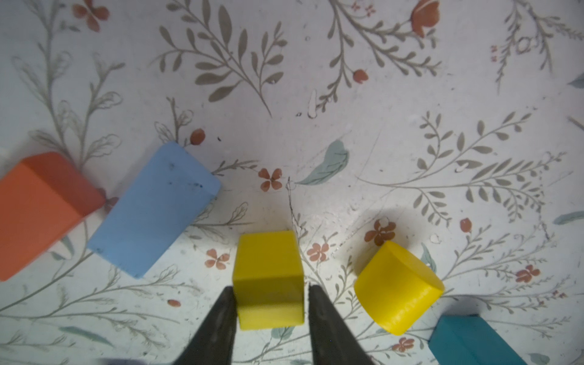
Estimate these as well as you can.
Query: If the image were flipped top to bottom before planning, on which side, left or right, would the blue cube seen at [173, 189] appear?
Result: Left
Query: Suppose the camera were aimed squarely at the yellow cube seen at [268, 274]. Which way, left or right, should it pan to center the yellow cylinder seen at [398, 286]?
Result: Right
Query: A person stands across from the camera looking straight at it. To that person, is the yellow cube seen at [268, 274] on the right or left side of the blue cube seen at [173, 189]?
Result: Left
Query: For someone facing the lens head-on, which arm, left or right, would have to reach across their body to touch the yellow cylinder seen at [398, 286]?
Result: Right
